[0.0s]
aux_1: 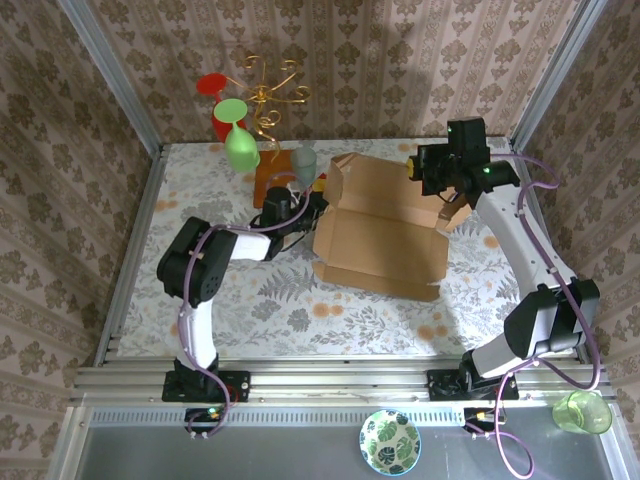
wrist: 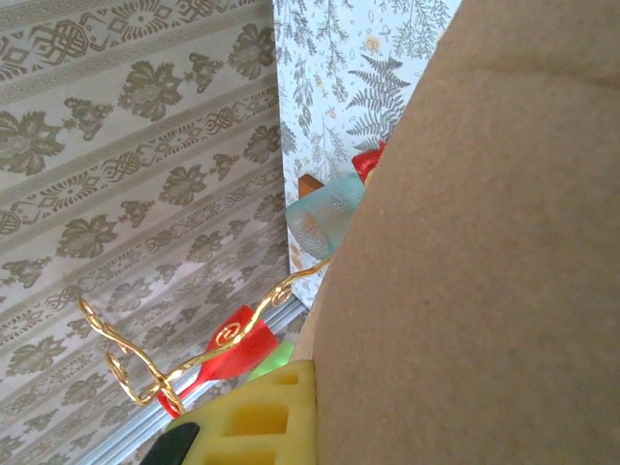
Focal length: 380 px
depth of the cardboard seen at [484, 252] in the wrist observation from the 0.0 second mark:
5 centimetres
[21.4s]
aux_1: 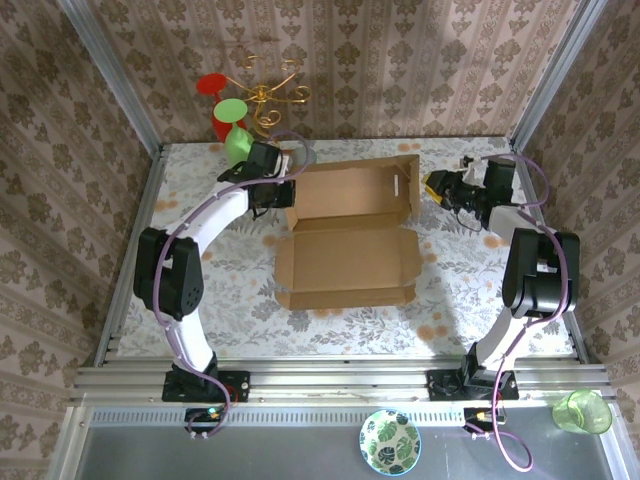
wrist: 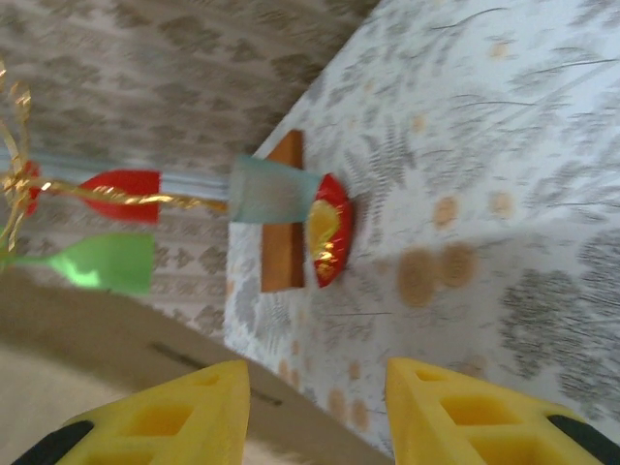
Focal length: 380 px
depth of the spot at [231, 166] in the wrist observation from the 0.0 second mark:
55 centimetres
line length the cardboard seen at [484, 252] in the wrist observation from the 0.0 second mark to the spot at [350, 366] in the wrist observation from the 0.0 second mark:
3 centimetres
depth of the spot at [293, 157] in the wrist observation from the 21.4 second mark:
50 centimetres
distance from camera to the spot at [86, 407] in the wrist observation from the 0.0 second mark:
64 centimetres
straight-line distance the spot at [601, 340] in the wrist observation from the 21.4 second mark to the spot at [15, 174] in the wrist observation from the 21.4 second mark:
51 centimetres
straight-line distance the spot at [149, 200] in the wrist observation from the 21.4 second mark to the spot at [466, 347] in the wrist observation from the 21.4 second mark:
39 centimetres
